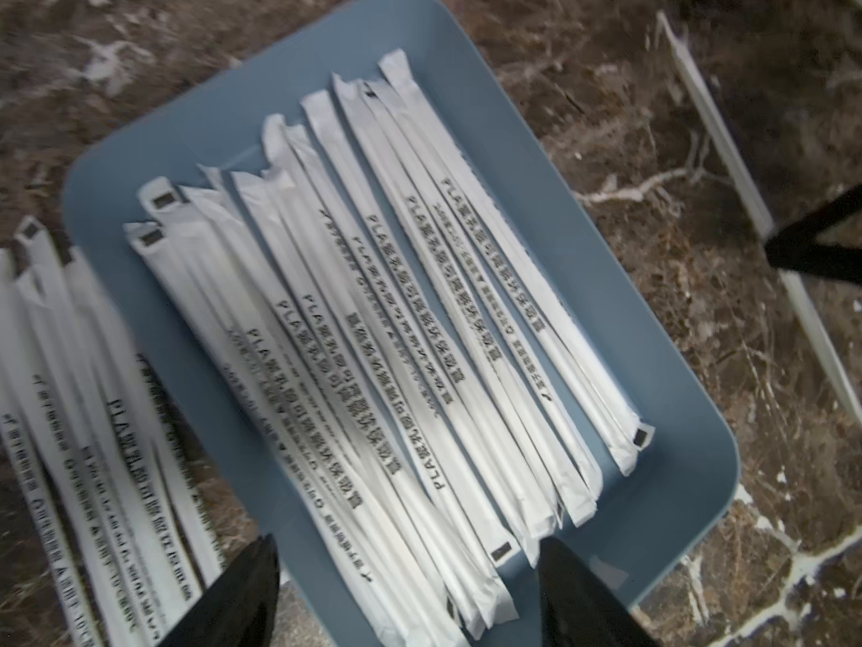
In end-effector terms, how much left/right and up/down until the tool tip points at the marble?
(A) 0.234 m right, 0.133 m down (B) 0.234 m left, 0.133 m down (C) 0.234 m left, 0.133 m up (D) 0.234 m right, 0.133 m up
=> (A) 0.234 m right, 0.133 m down
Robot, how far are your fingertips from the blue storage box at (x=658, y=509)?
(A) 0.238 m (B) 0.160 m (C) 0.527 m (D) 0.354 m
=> (B) 0.160 m
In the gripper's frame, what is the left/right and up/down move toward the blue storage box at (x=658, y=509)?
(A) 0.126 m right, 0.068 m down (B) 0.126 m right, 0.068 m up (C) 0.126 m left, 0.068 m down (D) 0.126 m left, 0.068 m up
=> (A) 0.126 m right, 0.068 m down
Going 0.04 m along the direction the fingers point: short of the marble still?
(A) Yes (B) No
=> (A) Yes
